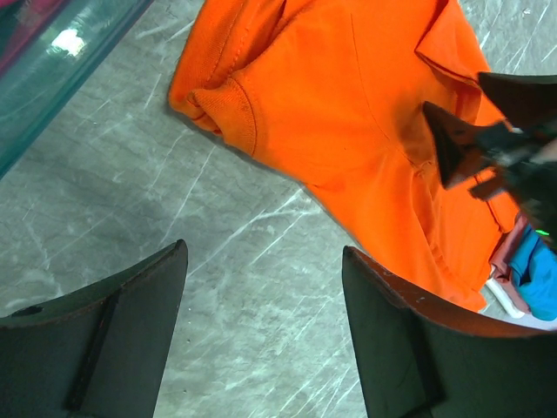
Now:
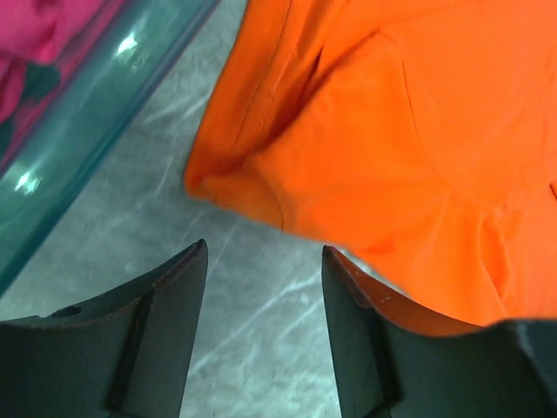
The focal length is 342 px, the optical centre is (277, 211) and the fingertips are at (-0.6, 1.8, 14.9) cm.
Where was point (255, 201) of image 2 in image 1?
[232, 126]
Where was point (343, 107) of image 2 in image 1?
[305, 46]
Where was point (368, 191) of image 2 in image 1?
[324, 130]
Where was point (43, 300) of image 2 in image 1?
[32, 202]
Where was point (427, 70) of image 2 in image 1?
[369, 28]
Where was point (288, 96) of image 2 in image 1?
[260, 33]
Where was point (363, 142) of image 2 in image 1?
[321, 82]
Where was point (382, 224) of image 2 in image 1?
[334, 163]
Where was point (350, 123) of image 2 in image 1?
[311, 61]
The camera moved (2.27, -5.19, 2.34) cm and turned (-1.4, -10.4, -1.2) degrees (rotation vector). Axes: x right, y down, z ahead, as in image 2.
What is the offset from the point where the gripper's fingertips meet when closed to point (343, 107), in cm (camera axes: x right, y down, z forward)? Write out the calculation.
Match in image 1: (305, 46)
Lens distortion: small
Without the rotation = (305, 46) rotated by (1.4, 10.4, 1.2) degrees = (374, 31)
Disparity in y = 31 - 107 = -76 px
Pixels from centre = 31 - 211 = -180 px
Depth = (focal length × move down - pixels from centre × move ahead) / disparity = (342 × (-5.19) - (-180) × 2.34) / (-76) = (-1774.98 - (-421.2)) / (-76) = -1353.78 / (-76) = 17.8 cm
Right of the camera = (x - centre x) × depth / focal length = (343 - 277) × 17.8 / 342 = 3.4 cm
Down from the camera = (y - centre y) × depth / focal length = (107 - 211) × 17.8 / 342 = -5.4 cm
From the fingertips = (right, down, depth) - fingertips = (3.4, -5.4, 17.8) - (-0.6, 1.8, 14.9) = (4.0, -7.2, 2.9) cm
Is that point where the fingertips would close? no
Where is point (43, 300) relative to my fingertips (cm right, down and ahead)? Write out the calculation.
Match in image 1: (32, 202)
Lens distortion: small
Without the rotation = (32, 202) rotated by (1.4, 10.4, 1.2) degrees = (116, 191)
Disparity in y = 191 - 300 = -109 px
Pixels from centre = 191 - 211 = -20 px
Depth = (focal length × move down - pixels from centre × move ahead) / disparity = (342 × (-5.19) - (-20) × 2.34) / (-109) = (-1774.98 - (-46.8)) / (-109) = -1728.18 / (-109) = 15.9 cm
Right of the camera ≈ -11.1 cm
Down from the camera ≈ 4.2 cm
From the fingertips = (right, down, depth) - fingertips = (-11.1, 4.2, 15.9) - (-0.6, 1.8, 14.9) = (-10.5, 2.4, 1.0) cm
Is that point where the fingertips would close? no
